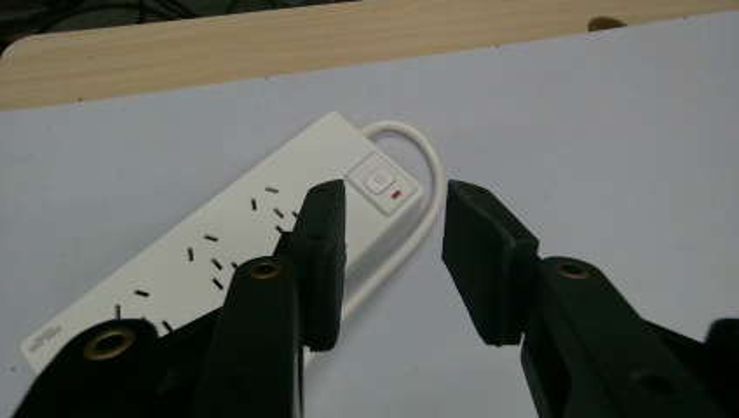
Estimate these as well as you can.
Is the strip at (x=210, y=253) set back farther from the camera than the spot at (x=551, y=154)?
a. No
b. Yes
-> a.
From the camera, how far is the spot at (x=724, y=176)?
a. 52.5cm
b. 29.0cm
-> b.
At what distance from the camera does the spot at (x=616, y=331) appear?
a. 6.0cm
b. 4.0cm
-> a.
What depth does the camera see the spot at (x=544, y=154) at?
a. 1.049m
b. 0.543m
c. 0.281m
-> c.
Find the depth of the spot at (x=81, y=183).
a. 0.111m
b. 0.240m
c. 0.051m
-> b.
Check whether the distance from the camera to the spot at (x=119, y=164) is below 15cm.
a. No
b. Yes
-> a.
